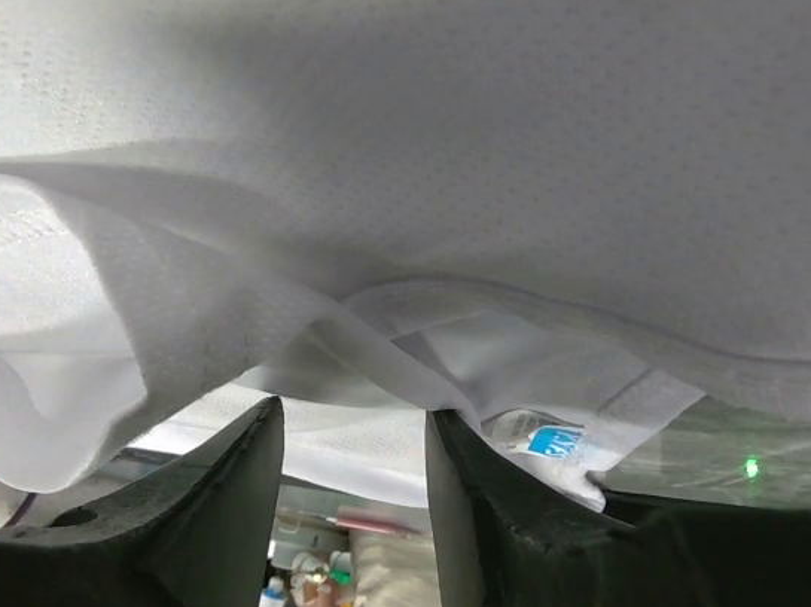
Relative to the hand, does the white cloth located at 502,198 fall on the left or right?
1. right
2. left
1
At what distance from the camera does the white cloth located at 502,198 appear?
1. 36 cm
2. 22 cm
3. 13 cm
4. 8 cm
4
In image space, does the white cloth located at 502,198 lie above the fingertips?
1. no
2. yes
2
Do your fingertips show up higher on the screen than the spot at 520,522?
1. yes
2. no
1
